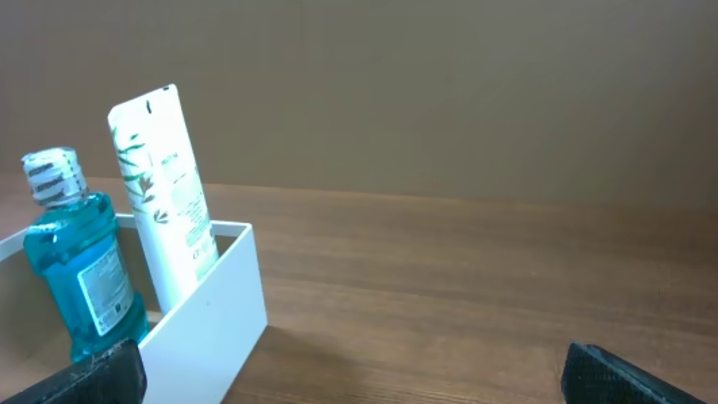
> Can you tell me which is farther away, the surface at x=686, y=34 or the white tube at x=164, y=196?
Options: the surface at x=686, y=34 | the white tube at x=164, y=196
the surface at x=686, y=34
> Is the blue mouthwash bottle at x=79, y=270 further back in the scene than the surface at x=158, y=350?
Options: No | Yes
Yes
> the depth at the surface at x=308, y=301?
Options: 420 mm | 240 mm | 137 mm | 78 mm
420 mm
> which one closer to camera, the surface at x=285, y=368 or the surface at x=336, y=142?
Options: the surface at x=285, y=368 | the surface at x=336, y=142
the surface at x=285, y=368
